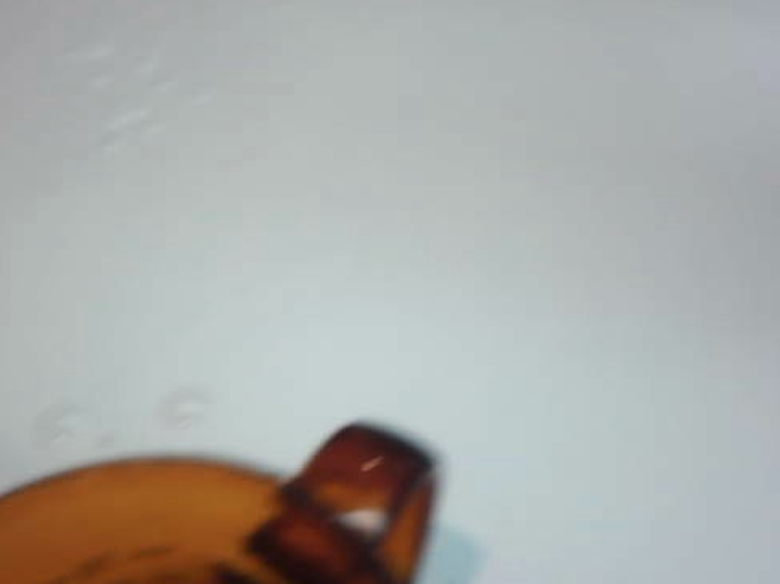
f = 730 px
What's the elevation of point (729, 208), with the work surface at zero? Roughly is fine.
0 millimetres
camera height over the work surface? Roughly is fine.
122 millimetres
